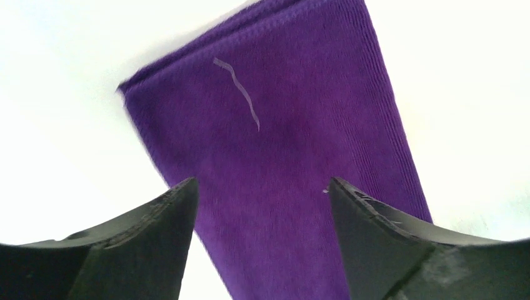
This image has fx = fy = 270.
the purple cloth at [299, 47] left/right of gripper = right
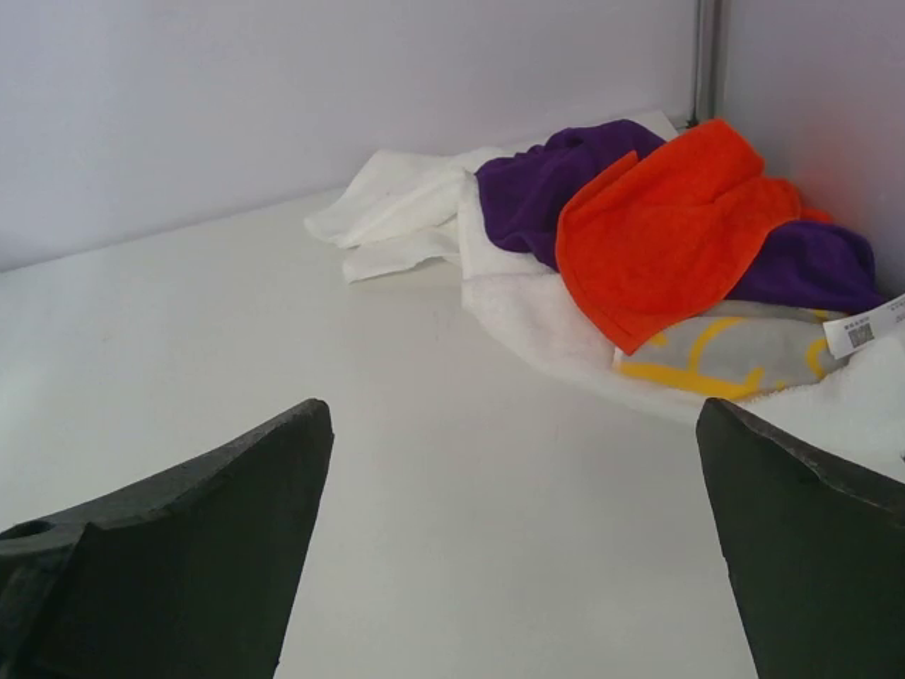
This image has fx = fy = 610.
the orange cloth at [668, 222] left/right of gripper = right
